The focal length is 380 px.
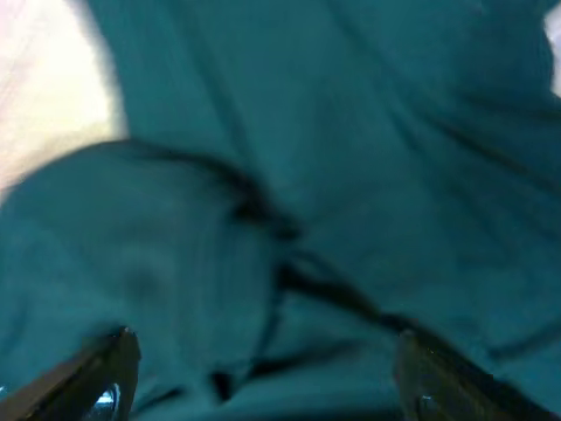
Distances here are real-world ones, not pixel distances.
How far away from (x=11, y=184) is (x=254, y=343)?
0.658ft

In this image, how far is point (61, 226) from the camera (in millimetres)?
249

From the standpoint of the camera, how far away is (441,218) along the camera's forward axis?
0.171 m

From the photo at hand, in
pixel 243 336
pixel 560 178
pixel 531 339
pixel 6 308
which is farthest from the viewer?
pixel 6 308

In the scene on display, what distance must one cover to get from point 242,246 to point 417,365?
0.132m

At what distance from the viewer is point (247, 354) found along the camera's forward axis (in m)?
0.225

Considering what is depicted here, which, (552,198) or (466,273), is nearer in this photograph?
(552,198)

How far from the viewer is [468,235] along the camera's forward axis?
0.169 m

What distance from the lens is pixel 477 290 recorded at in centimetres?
17.5

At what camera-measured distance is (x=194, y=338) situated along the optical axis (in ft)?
0.750

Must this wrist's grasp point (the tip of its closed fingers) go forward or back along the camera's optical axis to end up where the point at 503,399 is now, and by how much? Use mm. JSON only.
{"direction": "back", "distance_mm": 34}

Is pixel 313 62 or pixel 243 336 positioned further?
pixel 243 336

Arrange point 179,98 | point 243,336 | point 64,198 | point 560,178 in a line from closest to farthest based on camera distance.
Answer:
1. point 560,178
2. point 179,98
3. point 243,336
4. point 64,198

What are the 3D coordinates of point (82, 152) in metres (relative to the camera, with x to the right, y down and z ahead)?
(-0.122, -0.036, 0.228)

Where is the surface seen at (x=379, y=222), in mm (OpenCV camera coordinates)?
(47, 6, 182)

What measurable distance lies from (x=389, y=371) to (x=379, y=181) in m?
0.105

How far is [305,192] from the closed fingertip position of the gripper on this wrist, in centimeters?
10.5

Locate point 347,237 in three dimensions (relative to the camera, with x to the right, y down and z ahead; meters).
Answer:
(0.033, 0.013, 0.189)

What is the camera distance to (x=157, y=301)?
9.21 inches

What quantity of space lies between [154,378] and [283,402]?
0.090 m

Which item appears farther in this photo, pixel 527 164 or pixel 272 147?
pixel 272 147

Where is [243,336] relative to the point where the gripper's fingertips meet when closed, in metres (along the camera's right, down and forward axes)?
(-0.017, 0.039, 0.125)

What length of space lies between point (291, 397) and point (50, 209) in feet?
0.649

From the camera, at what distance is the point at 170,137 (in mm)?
207

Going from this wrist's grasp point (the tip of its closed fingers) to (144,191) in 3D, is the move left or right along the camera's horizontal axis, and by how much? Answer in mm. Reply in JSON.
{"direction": "left", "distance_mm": 76}

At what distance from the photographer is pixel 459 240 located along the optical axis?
0.171 meters

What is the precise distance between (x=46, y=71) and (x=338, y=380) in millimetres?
250
